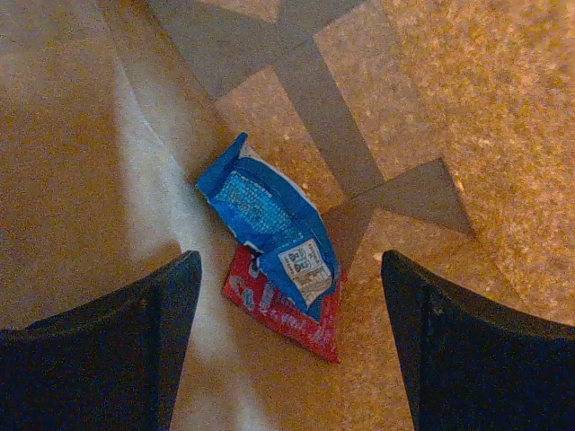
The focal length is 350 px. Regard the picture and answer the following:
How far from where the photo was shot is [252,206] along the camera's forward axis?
0.199 m

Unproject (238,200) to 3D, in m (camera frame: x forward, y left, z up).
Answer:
(0.195, 0.030, 0.011)

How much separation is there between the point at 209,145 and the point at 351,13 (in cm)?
10.7

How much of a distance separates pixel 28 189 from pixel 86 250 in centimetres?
2.7

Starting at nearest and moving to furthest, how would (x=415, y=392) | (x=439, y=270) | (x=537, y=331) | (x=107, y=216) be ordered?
(x=537, y=331)
(x=415, y=392)
(x=107, y=216)
(x=439, y=270)

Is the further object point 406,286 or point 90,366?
point 406,286

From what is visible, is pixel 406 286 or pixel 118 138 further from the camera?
pixel 118 138

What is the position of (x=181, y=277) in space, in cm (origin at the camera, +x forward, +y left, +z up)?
(12.2, 3.9, -2.0)

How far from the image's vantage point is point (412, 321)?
0.111m

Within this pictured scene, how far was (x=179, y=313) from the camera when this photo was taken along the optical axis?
0.120 m

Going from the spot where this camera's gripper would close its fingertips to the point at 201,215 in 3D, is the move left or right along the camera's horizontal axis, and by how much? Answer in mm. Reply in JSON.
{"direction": "left", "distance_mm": 48}

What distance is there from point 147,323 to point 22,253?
5.1 cm

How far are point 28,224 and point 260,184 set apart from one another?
11.3 centimetres

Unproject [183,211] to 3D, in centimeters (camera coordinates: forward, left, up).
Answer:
(17.8, 5.5, 0.4)

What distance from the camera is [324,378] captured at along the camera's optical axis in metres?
0.243

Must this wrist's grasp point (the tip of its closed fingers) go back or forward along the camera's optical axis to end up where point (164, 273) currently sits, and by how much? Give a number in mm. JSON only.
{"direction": "back", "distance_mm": 36}

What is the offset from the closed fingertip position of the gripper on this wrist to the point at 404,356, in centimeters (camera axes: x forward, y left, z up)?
(-3.0, -3.9, -3.1)

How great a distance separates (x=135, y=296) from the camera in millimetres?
94

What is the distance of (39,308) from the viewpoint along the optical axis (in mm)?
109

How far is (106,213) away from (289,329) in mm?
131

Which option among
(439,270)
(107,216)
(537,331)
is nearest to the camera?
(537,331)

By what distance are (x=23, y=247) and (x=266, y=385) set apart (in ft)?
0.453

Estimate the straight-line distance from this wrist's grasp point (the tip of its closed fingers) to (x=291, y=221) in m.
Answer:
0.059

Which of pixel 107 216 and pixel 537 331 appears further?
pixel 107 216

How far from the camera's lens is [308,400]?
0.221 meters

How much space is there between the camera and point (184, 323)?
128 mm

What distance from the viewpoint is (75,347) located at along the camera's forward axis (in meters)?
0.064
